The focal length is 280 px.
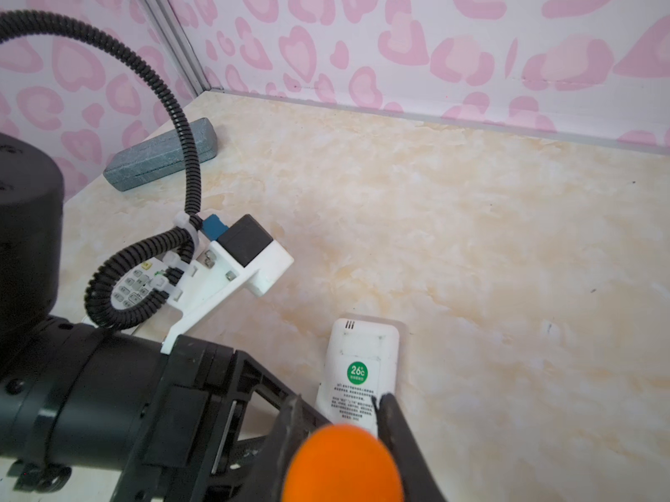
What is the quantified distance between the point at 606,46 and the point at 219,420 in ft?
1.412

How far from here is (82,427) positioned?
11.6 centimetres

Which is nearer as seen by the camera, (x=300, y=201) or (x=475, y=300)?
(x=475, y=300)

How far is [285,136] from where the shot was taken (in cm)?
42.6

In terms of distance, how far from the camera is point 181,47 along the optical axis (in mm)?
565

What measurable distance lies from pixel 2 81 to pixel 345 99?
0.505 m

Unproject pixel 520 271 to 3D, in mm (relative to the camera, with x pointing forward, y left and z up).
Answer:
(236, -156, -16)

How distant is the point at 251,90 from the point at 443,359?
0.579 m

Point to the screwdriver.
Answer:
(341,465)

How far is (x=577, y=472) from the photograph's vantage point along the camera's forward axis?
0.163 m

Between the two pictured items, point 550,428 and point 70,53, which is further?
point 70,53

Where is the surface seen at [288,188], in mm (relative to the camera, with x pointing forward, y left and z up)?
(357, 59, 74)

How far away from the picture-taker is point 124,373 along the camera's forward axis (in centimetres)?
12.7

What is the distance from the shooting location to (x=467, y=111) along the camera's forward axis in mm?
379

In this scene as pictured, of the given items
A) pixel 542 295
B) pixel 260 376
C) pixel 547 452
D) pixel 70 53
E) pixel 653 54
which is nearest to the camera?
pixel 260 376

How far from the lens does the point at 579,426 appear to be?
0.174 m

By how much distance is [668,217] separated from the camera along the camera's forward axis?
23.6 centimetres

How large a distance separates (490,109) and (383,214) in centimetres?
21.1
